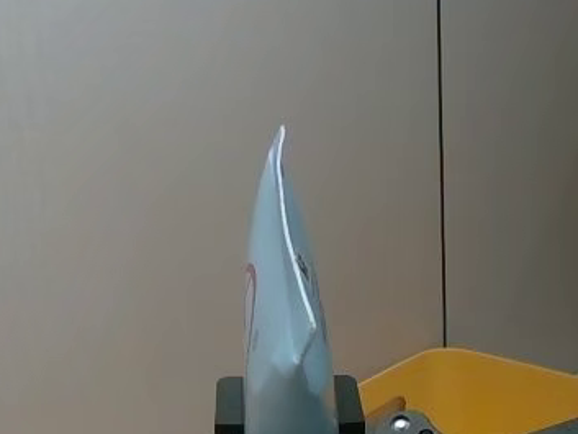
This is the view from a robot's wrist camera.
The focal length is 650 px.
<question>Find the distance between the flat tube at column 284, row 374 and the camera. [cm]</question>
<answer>13.4</answer>
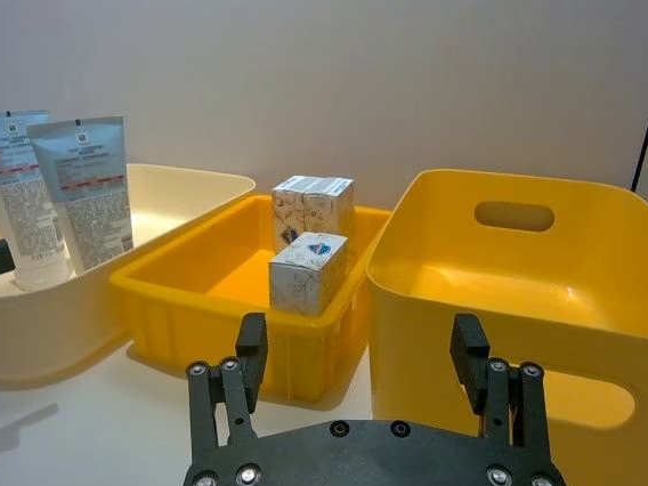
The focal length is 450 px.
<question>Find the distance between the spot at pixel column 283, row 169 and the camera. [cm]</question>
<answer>57.0</answer>
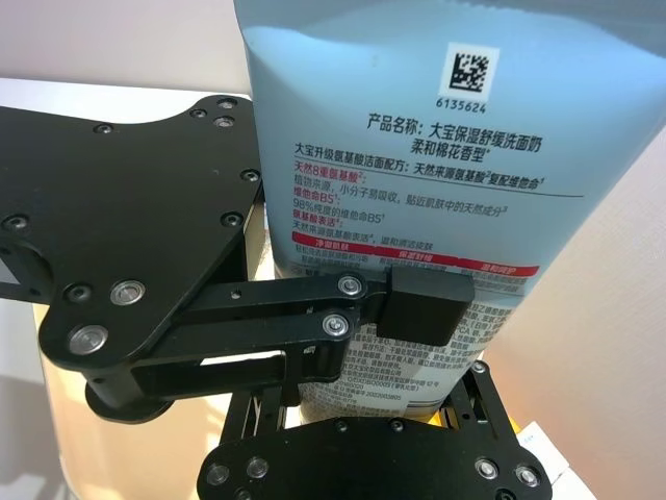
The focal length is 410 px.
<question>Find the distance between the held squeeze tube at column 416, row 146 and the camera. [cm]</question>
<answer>7.0</answer>
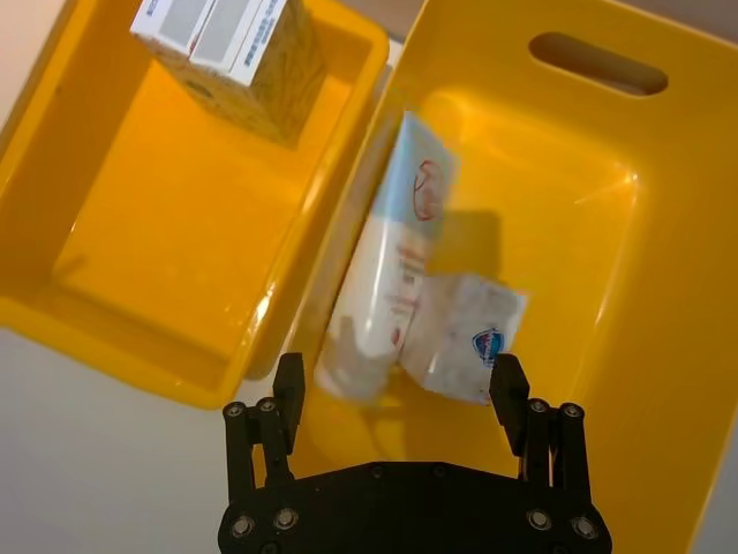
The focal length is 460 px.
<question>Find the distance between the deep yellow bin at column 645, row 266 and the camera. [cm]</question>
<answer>31.2</answer>
